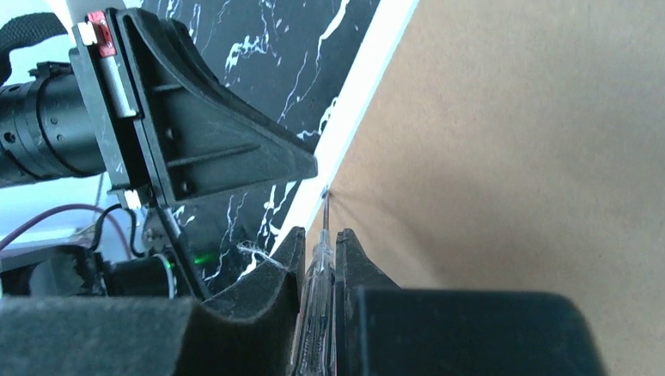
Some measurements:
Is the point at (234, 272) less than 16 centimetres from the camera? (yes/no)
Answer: No.
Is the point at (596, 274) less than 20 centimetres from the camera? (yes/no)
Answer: Yes.
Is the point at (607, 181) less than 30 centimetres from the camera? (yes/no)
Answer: Yes.
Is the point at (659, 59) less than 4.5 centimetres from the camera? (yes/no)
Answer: No.
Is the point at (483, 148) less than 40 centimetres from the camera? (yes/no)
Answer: Yes.
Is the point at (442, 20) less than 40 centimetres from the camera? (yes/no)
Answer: Yes.
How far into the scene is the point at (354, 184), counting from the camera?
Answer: 20.3 centimetres.
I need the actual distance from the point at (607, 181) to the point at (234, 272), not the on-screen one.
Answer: 29.2 centimetres.
